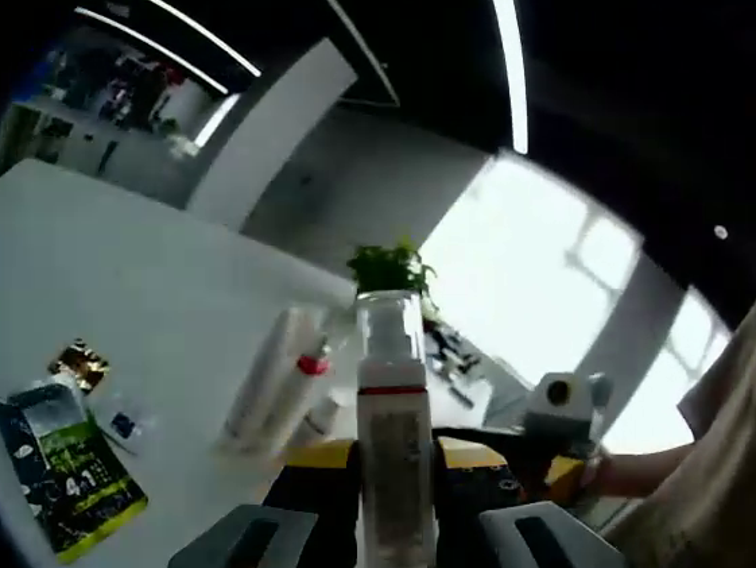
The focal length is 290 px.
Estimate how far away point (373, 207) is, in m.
2.676
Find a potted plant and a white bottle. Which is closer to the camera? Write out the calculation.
Potted plant: at (391, 270), depth ≈ 104.7 cm
White bottle: at (391, 391), depth ≈ 10.4 cm
Compare the depths: 10.4 < 104.7
Closer: white bottle
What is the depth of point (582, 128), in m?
1.632
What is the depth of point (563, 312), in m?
2.041
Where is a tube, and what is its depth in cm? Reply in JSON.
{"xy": [266, 378], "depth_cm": 22.8}
